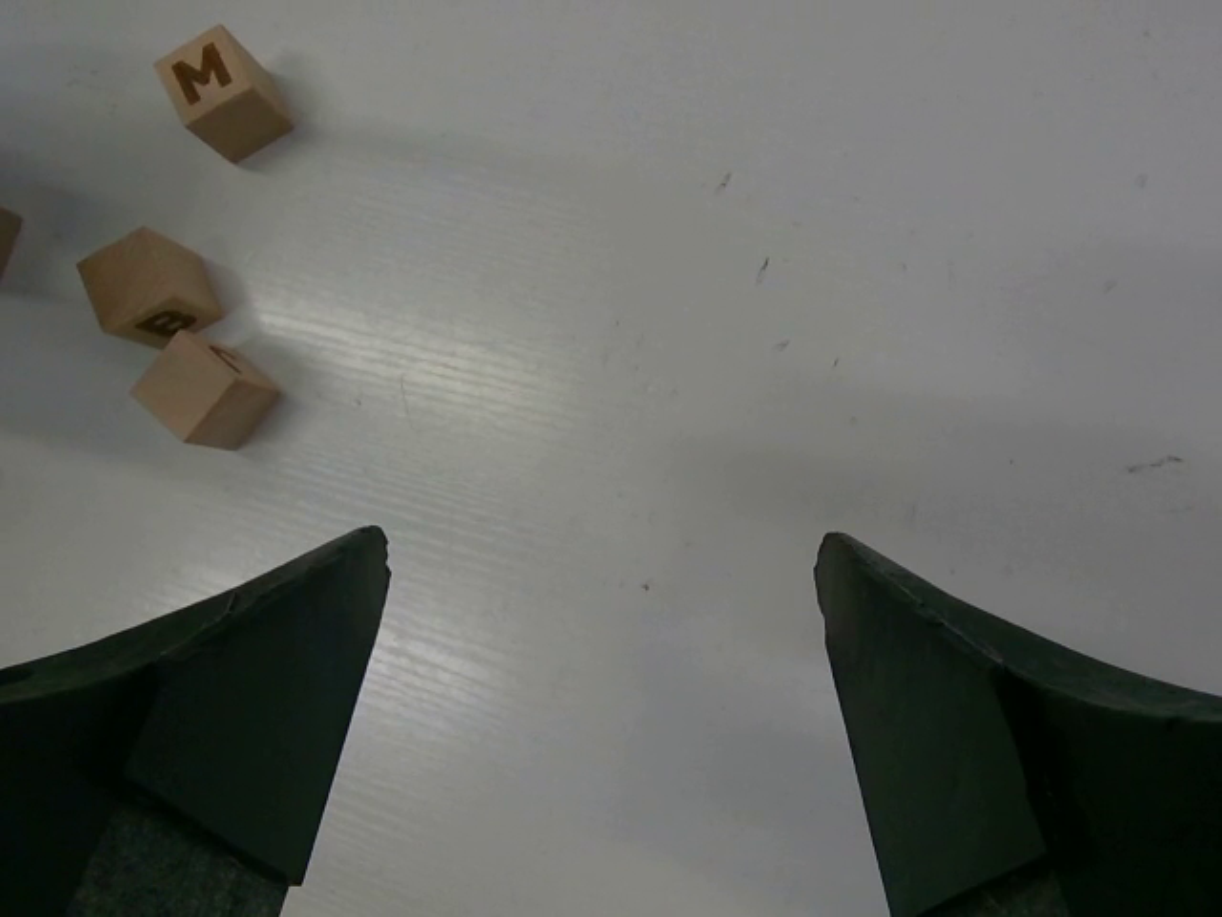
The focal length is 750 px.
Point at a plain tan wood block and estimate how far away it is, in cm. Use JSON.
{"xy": [226, 100], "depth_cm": 26.8}
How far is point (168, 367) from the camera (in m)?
0.261
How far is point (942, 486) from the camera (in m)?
0.258
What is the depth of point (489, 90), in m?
0.288
